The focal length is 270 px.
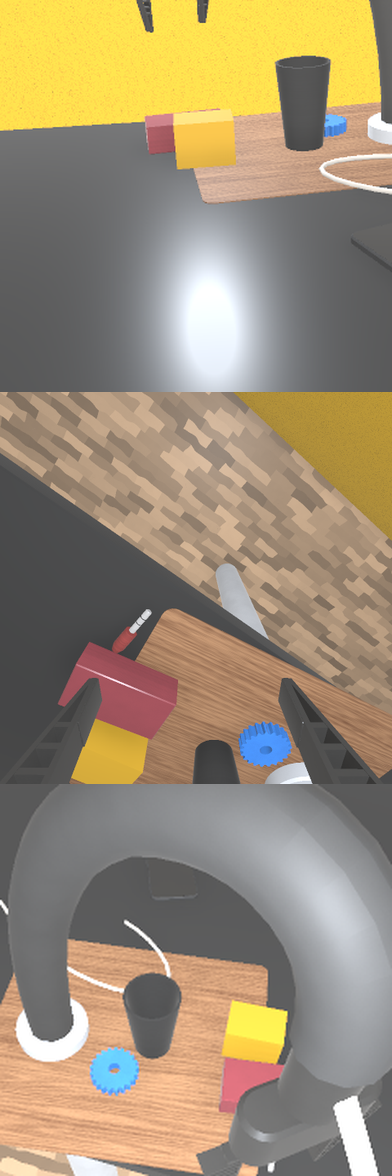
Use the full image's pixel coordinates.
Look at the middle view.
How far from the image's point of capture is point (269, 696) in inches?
11.89

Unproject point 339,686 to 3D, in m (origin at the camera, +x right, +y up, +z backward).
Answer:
(0.707, -0.489, -1.356)

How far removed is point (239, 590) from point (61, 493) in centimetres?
73.9

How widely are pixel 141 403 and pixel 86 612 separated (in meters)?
0.880

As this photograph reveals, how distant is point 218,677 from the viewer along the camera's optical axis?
291 mm

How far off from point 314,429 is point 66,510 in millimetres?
713

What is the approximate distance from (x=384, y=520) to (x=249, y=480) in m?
0.472

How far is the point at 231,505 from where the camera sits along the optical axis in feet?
3.293

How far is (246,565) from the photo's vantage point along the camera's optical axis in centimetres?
109.8

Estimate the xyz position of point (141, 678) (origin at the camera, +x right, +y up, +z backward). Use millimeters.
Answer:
(-54, -90, -263)

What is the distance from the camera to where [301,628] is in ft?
4.003

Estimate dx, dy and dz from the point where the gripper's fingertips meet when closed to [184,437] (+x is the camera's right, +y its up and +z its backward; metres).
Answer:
(-0.039, 0.559, -0.787)

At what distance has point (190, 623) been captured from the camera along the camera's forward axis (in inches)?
10.38

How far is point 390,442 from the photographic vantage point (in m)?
0.525

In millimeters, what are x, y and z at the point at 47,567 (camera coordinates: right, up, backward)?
(-136, 18, -240)

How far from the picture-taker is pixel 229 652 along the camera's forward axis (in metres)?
0.278

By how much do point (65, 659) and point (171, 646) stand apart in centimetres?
11.5

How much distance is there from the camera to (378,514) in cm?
92.0

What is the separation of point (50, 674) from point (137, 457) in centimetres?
85.1
